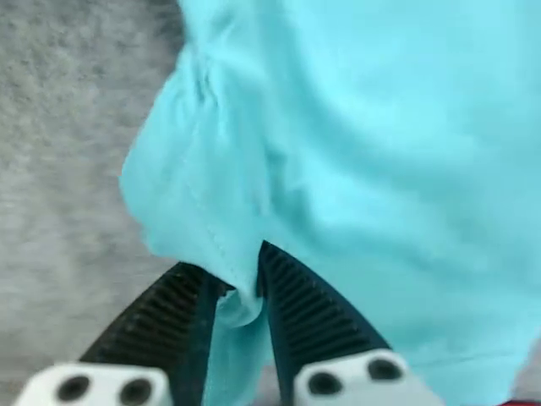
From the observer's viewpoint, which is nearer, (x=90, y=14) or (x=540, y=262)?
(x=90, y=14)

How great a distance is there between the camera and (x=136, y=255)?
0.588 feet

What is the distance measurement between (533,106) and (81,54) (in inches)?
6.29

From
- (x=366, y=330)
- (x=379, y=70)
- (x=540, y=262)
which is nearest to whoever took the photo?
(x=366, y=330)

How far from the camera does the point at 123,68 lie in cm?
14.0

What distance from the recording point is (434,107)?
0.134m

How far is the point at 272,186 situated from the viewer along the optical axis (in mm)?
146

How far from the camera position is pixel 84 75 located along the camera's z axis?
0.466ft

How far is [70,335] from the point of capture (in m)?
0.208

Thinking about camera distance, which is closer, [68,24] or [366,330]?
[366,330]

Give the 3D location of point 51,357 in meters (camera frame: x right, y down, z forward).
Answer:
(-0.121, 0.090, 0.217)

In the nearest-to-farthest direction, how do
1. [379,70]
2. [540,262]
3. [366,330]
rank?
[366,330] → [379,70] → [540,262]

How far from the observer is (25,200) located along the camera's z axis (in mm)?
168

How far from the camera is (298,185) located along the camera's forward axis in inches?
5.73

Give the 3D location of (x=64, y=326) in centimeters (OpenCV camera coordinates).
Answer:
(-10.7, 6.9, 20.5)

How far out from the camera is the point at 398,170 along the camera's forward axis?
14.3cm

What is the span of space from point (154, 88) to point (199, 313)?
85 mm

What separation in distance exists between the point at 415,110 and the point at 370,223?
4.5 centimetres

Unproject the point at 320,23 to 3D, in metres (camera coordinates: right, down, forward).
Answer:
(0.018, -0.056, 0.123)

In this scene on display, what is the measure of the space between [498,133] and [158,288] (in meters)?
0.125

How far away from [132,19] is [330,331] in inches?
4.65

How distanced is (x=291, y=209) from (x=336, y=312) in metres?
0.059

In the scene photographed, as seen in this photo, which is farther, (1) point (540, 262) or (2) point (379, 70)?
(1) point (540, 262)
